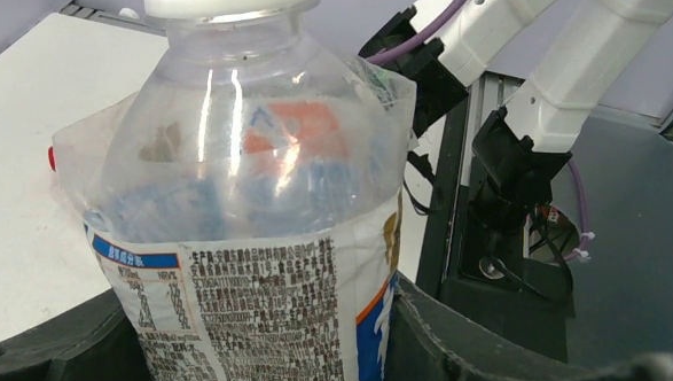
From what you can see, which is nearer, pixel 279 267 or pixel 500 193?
pixel 279 267

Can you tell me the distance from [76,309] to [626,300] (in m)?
0.61

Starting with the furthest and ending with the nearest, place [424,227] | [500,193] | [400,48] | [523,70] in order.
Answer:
[523,70] > [424,227] > [500,193] > [400,48]

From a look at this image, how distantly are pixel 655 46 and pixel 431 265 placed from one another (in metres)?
0.47

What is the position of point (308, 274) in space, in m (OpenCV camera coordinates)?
(-0.004, 0.013, 0.078)

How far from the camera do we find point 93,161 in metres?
0.08

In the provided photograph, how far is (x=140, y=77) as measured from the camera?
0.75m

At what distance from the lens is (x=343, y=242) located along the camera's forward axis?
3.11 inches

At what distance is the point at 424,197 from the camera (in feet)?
2.11

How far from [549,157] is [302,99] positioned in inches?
18.69

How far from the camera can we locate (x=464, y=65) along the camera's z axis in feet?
1.27

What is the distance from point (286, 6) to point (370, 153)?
1.09 inches

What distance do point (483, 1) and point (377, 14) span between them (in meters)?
0.44

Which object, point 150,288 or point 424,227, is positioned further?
point 424,227

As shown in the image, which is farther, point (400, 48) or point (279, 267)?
point (400, 48)

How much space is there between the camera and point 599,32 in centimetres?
43.0

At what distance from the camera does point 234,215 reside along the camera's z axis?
74 millimetres

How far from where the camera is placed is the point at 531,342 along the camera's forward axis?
518 millimetres

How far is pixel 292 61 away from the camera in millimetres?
84

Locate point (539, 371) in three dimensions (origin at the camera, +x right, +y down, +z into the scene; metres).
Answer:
(0.027, 0.024, 0.066)

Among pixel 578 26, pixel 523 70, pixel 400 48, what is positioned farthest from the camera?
pixel 523 70

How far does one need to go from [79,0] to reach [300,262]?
3.364 feet

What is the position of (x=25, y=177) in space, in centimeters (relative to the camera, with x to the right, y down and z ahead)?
(-39.1, -1.7, 59.1)
